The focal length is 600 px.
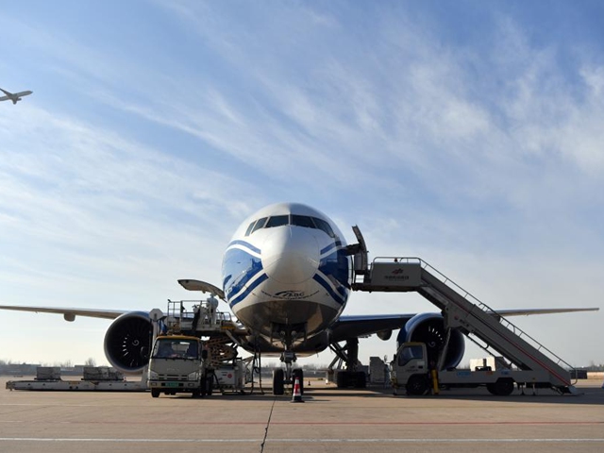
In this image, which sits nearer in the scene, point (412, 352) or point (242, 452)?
point (242, 452)

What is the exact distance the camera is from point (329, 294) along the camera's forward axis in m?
15.1

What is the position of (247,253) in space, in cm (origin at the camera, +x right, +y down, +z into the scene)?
(-136, 68, 1505)

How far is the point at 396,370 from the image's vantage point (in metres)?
17.3

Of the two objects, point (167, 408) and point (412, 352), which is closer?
point (167, 408)

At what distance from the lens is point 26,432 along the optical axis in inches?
284

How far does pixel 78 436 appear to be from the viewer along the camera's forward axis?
22.5 feet

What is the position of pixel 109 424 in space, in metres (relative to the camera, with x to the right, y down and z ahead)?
(-2.67, 2.75, 8.28)

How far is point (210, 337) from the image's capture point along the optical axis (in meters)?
20.7

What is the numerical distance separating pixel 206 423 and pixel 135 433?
4.80ft

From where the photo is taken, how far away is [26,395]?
16.4 m

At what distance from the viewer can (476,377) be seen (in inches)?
658

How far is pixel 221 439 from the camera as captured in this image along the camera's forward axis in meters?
6.71

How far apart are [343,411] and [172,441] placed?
4886mm

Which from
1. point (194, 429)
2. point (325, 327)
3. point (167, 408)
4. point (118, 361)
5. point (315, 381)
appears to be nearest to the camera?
point (194, 429)

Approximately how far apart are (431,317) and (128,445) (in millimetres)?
14924

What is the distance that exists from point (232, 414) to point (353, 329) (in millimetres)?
12115

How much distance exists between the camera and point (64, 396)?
16.0 m

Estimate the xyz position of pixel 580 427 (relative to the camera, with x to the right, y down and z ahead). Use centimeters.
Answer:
(364, 263, 792)

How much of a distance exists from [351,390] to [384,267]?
222 inches

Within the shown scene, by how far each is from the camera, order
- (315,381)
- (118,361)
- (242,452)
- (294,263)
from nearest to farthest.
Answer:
(242,452) < (294,263) < (118,361) < (315,381)

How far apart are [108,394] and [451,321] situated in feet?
34.8
